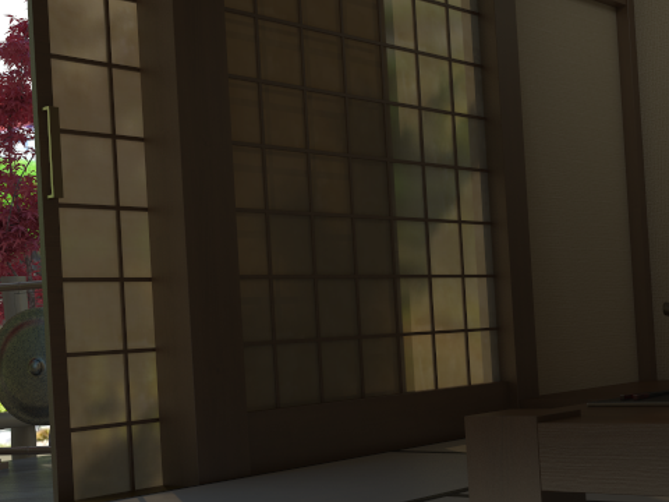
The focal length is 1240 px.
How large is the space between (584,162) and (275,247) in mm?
2449

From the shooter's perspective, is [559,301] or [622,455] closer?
[622,455]

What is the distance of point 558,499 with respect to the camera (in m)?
1.84

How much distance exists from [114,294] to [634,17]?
3.93 metres

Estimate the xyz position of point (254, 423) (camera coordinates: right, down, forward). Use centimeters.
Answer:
(-29, 63, 451)

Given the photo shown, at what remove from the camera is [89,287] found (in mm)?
4198

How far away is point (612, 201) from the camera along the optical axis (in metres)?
6.79

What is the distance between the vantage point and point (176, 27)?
434cm

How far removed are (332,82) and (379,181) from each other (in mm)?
477

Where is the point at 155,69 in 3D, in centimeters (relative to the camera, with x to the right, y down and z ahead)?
(-63, -64, 439)

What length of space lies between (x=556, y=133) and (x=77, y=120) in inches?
117

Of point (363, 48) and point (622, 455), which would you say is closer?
point (622, 455)

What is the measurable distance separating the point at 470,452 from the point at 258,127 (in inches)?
118

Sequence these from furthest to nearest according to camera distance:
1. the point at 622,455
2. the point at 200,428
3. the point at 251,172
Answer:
the point at 251,172 > the point at 200,428 > the point at 622,455

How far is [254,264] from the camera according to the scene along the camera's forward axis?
15.3 feet

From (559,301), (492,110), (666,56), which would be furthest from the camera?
(666,56)

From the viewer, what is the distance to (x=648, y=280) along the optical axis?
22.5 feet

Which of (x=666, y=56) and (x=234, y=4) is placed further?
(x=666, y=56)

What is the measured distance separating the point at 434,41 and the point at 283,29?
1.01 metres

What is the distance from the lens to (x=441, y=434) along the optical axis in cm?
537

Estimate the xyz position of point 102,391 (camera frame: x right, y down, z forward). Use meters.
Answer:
(-0.79, 0.48, 4.20)

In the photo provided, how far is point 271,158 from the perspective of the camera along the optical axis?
4.77 m

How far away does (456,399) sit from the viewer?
5477 millimetres
